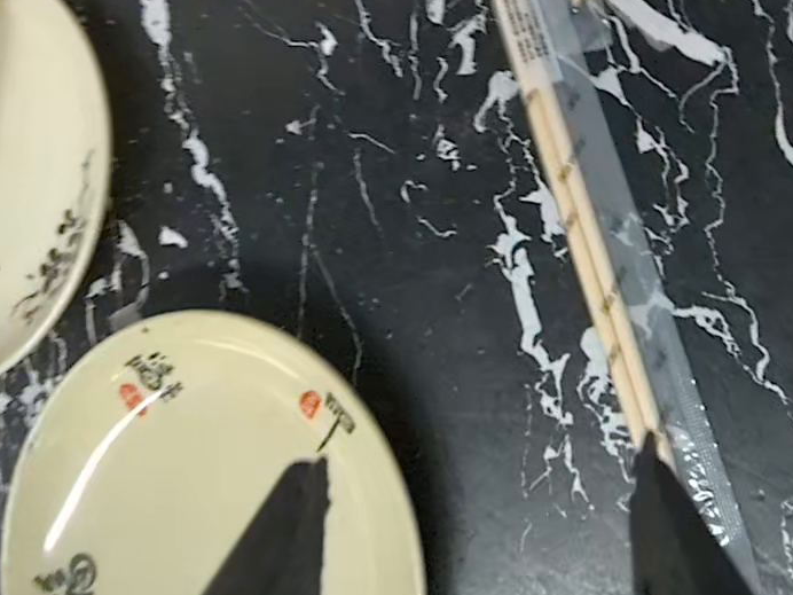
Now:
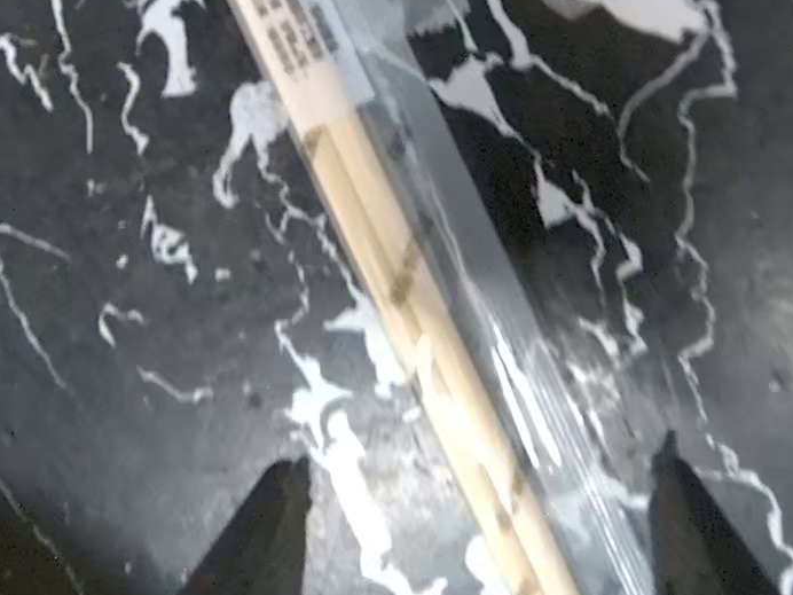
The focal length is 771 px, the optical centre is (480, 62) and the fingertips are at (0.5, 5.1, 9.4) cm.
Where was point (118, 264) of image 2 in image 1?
[418, 158]
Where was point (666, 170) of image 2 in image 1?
[702, 128]
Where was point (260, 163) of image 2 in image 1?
[500, 110]
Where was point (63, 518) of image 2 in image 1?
[359, 303]
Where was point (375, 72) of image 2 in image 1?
[564, 68]
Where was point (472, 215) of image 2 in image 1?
[604, 141]
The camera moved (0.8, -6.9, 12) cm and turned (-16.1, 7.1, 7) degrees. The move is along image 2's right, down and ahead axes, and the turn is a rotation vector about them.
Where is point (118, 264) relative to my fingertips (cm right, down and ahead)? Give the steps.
Same point in image 1: (418, 158)
Lens distortion: small
Corrected for the turn = (418, 158) rotated by (16.1, -7.1, -7) degrees = (319, -47)
Parallax in y = -47 − 264 = -311 px
Pixels from centre = -47 − 62 = -109 px
Depth = (focal length × move down − pixels from centre × move ahead) / parallax = (771 × (-6.9) − (-109) × 12) / (-311) = (-5319.9 − (-1308)) / (-311) = -4011.9 / (-311) = 12.9 cm
Right of the camera ≈ -6.1 cm
Down from the camera ≈ 3.1 cm
From the fingertips = (right, down, depth) − fingertips = (-6.1, 3.1, 12.9) − (0.5, 5.1, 9.4) = (-6.6, -2.0, 3.5) cm
Between the fingers? no
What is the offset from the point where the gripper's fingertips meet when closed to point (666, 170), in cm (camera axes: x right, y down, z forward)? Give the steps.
Same point in image 1: (702, 128)
Lens distortion: small
Corrected for the turn = (702, 128) rotated by (16.1, -7.1, -7) degrees = (598, -111)
Parallax in y = -111 − 170 = -281 px
Pixels from centre = -111 − 62 = -173 px
Depth = (focal length × move down − pixels from centre × move ahead) / parallax = (771 × (-6.9) − (-173) × 12) / (-281) = (-5319.9 − (-2076)) / (-281) = -3243.9 / (-281) = 11.5 cm
Right of the camera = (x − centre x) × depth / focal length = (666 − 480) × 11.5 / 771 = 2.8 cm
Down from the camera = (y − centre y) × depth / focal length = (170 − 62) × 11.5 / 771 = 1.6 cm
From the fingertips = (right, down, depth) − fingertips = (2.8, 1.6, 11.5) − (0.5, 5.1, 9.4) = (2.3, -3.5, 2.1) cm
Between the fingers? no
